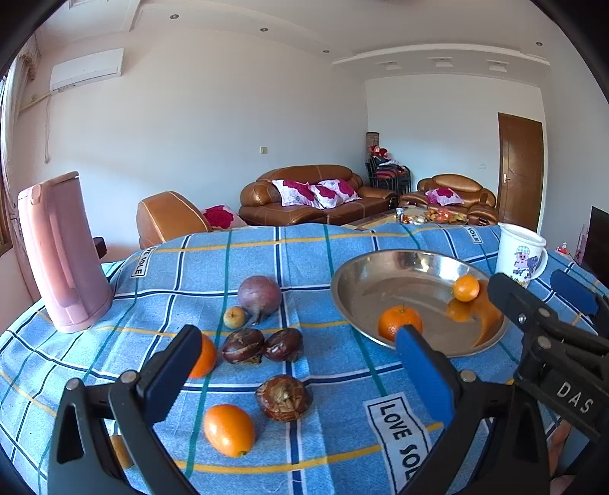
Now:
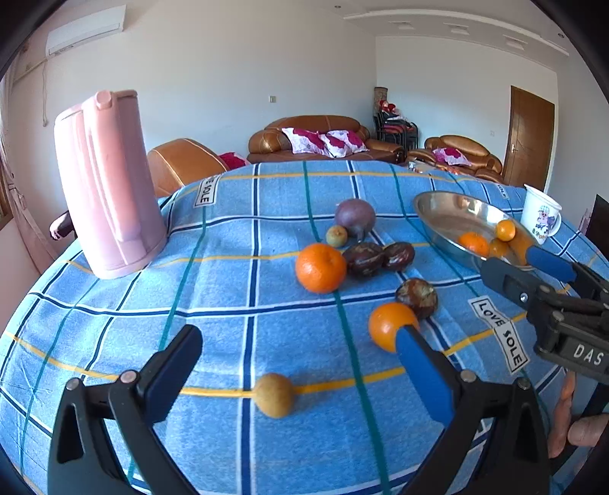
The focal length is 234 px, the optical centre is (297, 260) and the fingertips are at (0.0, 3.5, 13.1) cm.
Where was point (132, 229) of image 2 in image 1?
[65, 300]
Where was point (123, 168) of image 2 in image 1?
[53, 251]
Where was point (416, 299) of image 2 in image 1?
[271, 402]
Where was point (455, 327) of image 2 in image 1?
[317, 440]
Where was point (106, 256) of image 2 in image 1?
[58, 314]
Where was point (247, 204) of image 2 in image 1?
[172, 278]
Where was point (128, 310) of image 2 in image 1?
[66, 362]
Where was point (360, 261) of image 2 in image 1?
[228, 352]
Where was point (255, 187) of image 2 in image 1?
[181, 260]
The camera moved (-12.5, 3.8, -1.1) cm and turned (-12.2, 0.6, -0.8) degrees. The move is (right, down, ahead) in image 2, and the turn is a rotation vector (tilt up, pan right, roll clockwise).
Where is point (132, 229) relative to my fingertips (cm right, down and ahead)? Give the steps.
Match in image 1: (65, 300)
Lens distortion: too large to triangulate
Depth ≈ 18.9 cm
Right of the camera ≈ -16.5 cm
Down from the camera ≈ -3.1 cm
Offset = (right, down, depth) − fingertips = (-16.5, -3.1, 18.9) − (0.0, 3.5, 13.1) = (-16.5, -6.6, 5.8) cm
Between the fingers? no
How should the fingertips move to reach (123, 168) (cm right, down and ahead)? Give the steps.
Match in image 1: (53, 251)
Lens distortion: too large to triangulate
Depth ≈ 15.6 cm
Right of the camera ≈ -15.9 cm
Down from the camera ≈ -8.4 cm
Offset = (right, down, depth) − fingertips = (-15.9, -8.4, 15.6) − (0.0, 3.5, 13.1) = (-15.9, -11.9, 2.5) cm
Between the fingers? no
